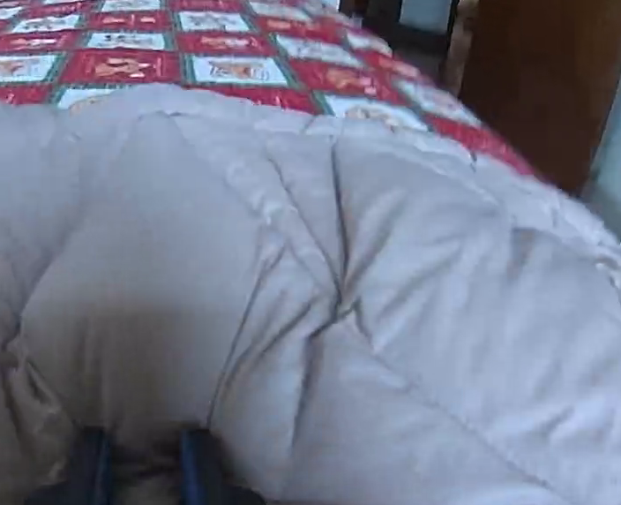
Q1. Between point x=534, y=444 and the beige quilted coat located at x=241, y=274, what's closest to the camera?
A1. point x=534, y=444

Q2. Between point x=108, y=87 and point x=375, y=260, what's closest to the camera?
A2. point x=375, y=260

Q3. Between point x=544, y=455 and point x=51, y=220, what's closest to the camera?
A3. point x=544, y=455

